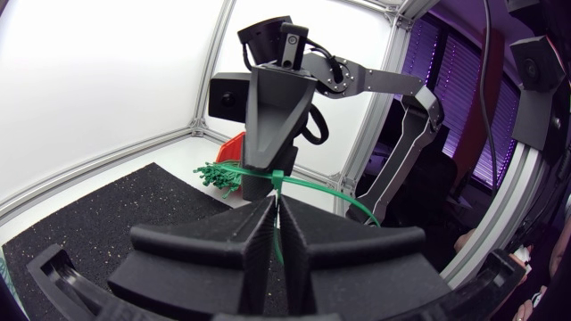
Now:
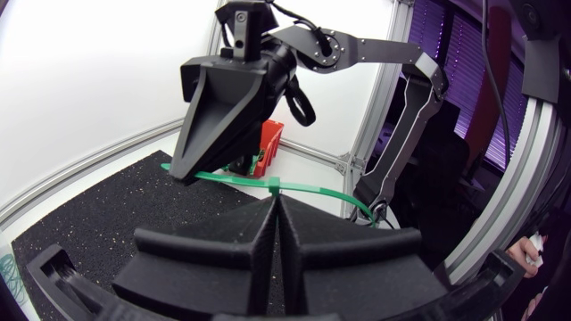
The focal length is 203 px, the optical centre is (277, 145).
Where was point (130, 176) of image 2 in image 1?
[124, 188]
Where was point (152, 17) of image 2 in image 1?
[153, 26]
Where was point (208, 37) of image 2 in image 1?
[206, 51]
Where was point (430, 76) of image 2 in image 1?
[428, 108]
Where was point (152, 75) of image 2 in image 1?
[149, 85]
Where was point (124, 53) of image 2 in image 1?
[123, 61]
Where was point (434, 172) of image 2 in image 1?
[421, 191]
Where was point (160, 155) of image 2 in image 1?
[154, 168]
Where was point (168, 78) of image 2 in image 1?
[164, 90]
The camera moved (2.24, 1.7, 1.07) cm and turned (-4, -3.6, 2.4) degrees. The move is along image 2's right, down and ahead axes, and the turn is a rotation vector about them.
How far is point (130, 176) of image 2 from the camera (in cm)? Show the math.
In image 1: (124, 188)
Lens distortion: too large to triangulate
Depth ≈ 43.8 cm
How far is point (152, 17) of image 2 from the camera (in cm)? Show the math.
In image 1: (153, 26)
Lens distortion: too large to triangulate
Depth ≈ 47.0 cm
